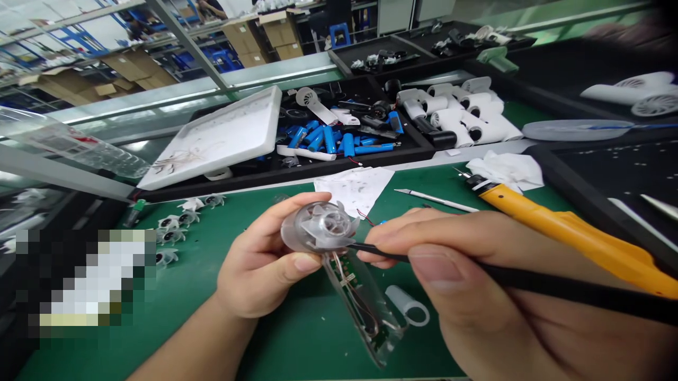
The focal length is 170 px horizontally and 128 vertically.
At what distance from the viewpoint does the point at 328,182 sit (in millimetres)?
290

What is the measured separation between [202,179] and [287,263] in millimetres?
312

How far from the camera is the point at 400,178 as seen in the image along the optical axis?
275 mm

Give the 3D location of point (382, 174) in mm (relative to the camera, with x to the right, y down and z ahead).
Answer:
(75, -36, 284)

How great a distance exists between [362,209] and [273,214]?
162 mm

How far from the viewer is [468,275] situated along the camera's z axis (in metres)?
0.052

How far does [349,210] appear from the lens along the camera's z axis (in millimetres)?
258

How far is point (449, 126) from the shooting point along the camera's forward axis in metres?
0.312

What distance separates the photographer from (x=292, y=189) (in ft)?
0.984

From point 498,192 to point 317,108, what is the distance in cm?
35.6

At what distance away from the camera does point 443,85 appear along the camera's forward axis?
0.373m

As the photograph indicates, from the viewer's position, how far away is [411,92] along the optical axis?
386 millimetres

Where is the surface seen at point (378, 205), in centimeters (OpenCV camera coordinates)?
(6.1, 3.0, 25.3)

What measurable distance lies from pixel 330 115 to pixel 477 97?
0.976 ft

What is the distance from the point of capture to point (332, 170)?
0.278 m

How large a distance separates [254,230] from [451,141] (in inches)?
13.07

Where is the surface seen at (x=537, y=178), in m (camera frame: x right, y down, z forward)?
(0.276, -0.022, 0.230)
